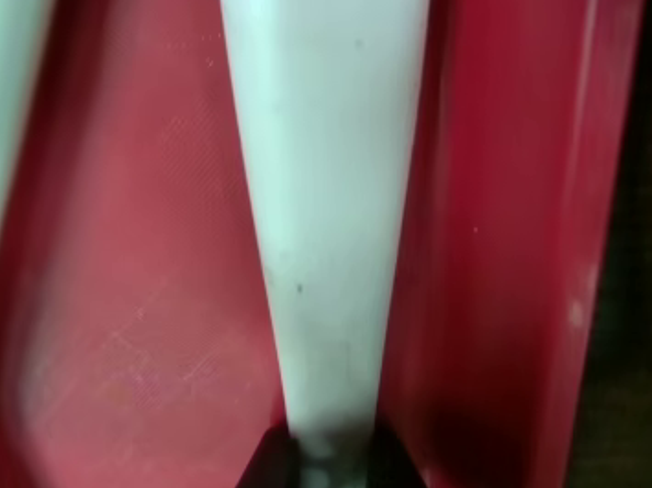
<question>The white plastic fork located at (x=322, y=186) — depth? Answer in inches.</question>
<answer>roughly 2.7 inches</answer>
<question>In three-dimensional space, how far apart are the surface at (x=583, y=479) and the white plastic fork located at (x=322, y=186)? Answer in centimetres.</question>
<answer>roughly 7.1 centimetres</answer>
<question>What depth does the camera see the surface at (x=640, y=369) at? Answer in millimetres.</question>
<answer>roughly 89 millimetres</answer>
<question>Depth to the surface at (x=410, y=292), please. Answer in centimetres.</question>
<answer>roughly 8.2 centimetres</answer>
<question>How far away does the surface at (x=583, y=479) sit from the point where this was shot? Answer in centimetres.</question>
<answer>roughly 10.0 centimetres</answer>
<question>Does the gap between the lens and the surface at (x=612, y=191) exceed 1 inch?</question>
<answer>yes</answer>
